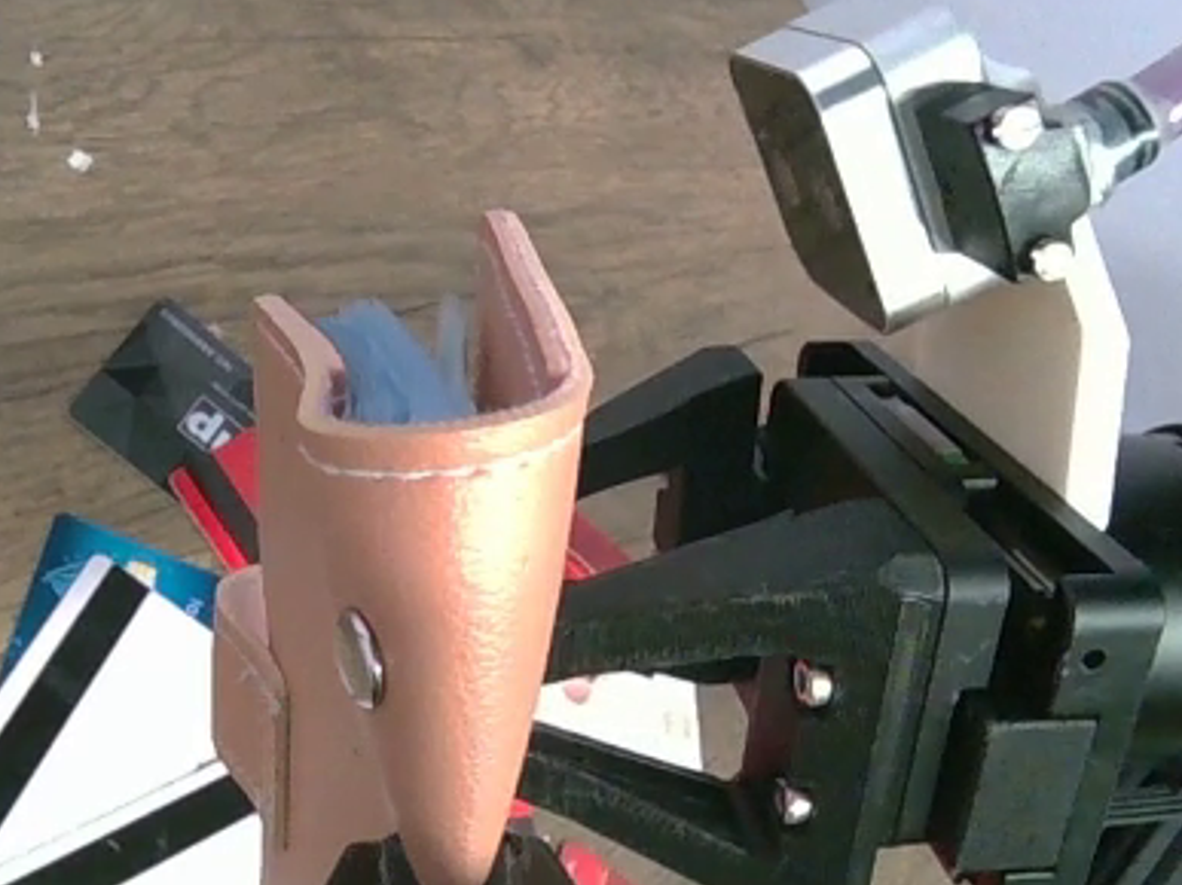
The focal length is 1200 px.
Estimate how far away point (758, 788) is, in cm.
18.2
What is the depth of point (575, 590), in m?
0.173
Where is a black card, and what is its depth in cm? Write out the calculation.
Position in the image: (169, 395)
Edge pixels: (114, 351), (220, 443)
Size in the image = √((220 - 114)² + (443 - 351)²) = 140 px
Real size ≈ 4.1 cm
Depth = focal length × real size / size in the image = 1200 × 4.1 / 140 = 35.1 cm
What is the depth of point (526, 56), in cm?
51.5
